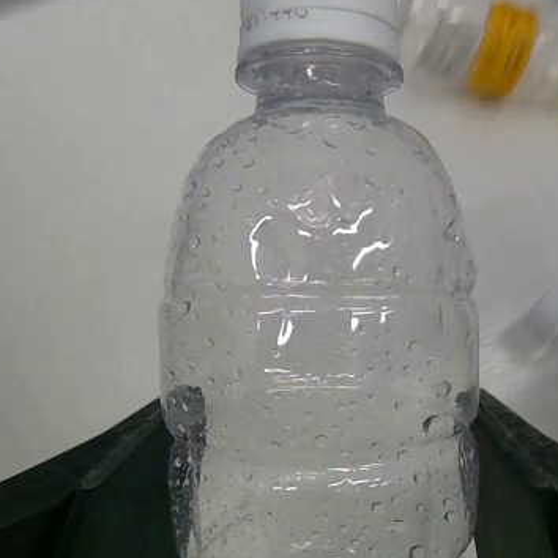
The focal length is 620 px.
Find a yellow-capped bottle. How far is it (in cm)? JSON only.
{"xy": [484, 43], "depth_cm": 36.1}
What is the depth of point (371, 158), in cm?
10.5
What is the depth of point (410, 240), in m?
0.10
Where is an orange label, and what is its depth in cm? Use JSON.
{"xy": [513, 24], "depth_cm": 35.8}
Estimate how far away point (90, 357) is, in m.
0.34
